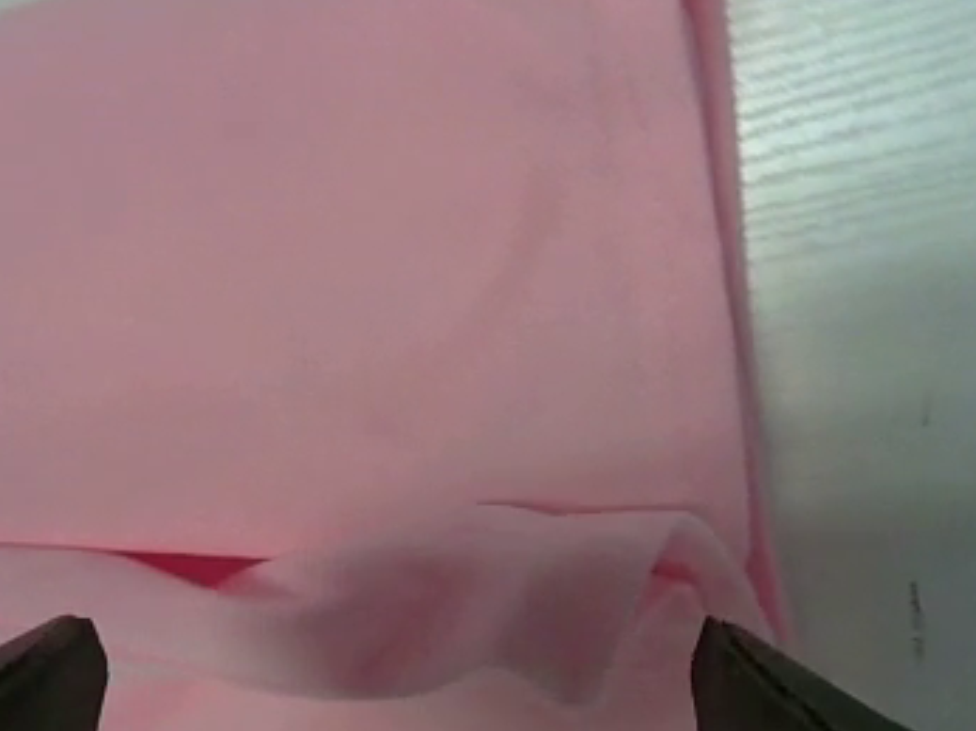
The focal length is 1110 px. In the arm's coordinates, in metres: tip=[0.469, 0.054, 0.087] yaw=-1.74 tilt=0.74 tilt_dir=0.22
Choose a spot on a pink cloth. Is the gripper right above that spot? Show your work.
Pink cloth: at (246, 306)
Spot straight below the gripper: (526, 541)
Offset right in the picture ~ -0.060 m
Offset up in the picture ~ 0.043 m
Picture right, in the arm's axes = (cos(yaw), sin(yaw)) = (cos(-1.74), sin(-1.74)) = (-0.168, -0.986)
Picture up, in the arm's axes = (-sin(yaw), cos(yaw)) = (0.986, -0.168)
Move = offset right * picture right + offset up * picture up = -0.060 * (-0.168, -0.986) + 0.043 * (0.986, -0.168) = (0.052, 0.052) m
Goal = tip + move = (0.469, 0.054) + (0.052, 0.052) = (0.521, 0.106) m
Distance to move = sqrt(0.052**2 + 0.052**2) = 0.074 m
Lined up (within 0.02 m)? 0.074 >= 0.02, so no
